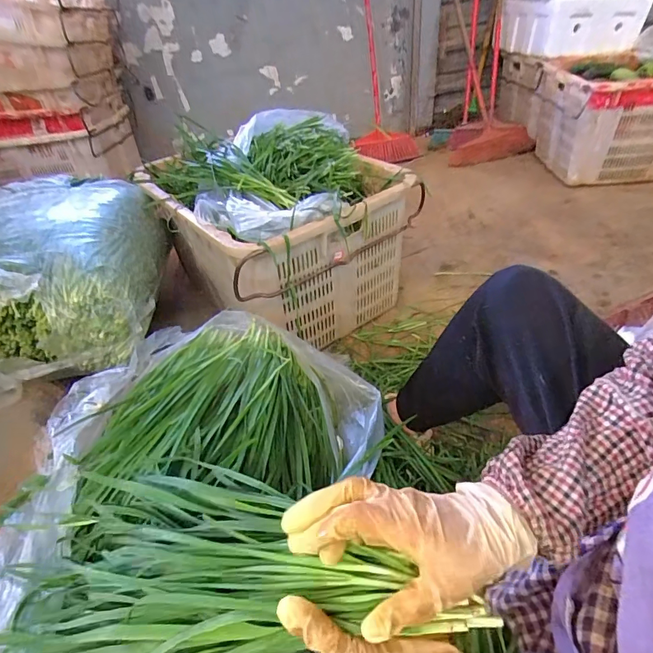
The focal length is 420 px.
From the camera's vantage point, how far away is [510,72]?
1.898m

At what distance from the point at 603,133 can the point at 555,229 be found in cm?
34.5

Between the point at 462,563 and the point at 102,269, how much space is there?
2.426 ft

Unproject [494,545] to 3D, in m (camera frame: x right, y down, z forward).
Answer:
(0.110, 0.144, 0.273)

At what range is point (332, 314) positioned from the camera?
985 mm

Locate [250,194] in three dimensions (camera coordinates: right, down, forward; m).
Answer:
(-0.158, -0.273, 0.861)

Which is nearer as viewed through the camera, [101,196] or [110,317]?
[110,317]

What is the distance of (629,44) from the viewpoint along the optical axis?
1582 mm

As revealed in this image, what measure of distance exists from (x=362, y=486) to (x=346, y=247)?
673mm

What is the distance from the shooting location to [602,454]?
11.78 inches

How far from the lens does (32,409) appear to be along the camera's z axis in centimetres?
78.0

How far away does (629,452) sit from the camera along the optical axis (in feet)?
0.971

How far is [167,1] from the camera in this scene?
1162mm

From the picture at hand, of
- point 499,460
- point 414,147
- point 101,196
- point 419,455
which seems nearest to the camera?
point 499,460

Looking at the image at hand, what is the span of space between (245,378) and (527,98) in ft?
6.132

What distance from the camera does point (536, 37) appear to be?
5.058 feet

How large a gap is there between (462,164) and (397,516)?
5.985ft

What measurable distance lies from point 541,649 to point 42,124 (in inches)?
67.48

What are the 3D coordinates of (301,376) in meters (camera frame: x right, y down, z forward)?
(-0.043, 0.085, 0.716)

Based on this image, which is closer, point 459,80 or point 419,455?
point 419,455

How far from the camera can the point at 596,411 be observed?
322 millimetres

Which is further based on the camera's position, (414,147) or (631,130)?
(414,147)

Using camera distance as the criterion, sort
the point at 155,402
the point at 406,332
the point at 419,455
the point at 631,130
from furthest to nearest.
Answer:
1. the point at 631,130
2. the point at 406,332
3. the point at 419,455
4. the point at 155,402
